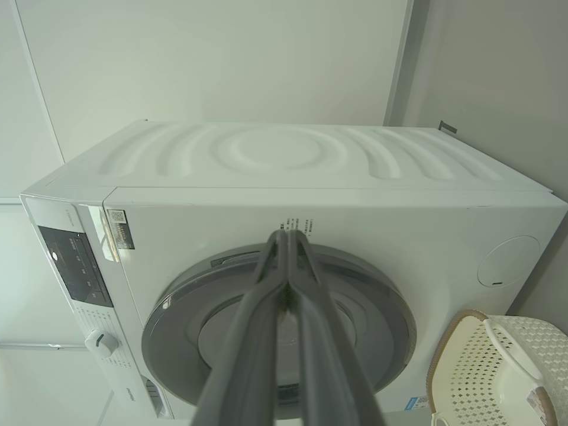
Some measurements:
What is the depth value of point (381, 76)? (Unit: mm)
911 mm or so.
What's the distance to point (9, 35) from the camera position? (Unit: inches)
Around 29.2 in.
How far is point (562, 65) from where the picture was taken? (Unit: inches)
About 17.5 in from the camera.
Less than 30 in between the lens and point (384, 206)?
yep
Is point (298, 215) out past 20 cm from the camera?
yep
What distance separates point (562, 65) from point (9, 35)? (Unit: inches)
It comes to 49.2 in.
